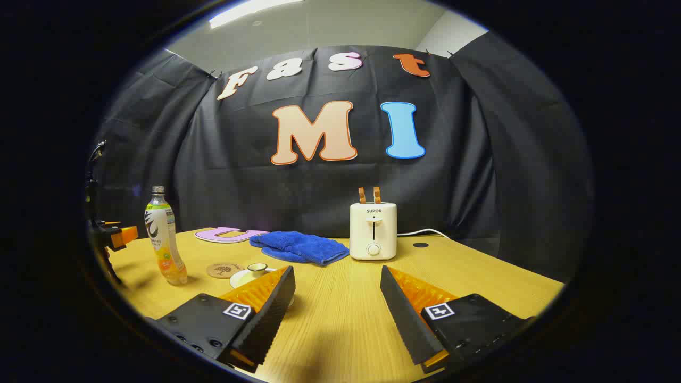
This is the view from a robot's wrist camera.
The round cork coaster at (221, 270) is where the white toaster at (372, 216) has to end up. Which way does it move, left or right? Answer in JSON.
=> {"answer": "left"}
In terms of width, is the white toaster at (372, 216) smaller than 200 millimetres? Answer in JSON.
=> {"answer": true}
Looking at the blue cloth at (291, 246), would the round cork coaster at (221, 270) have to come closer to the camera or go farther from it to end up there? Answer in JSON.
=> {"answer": "farther"}
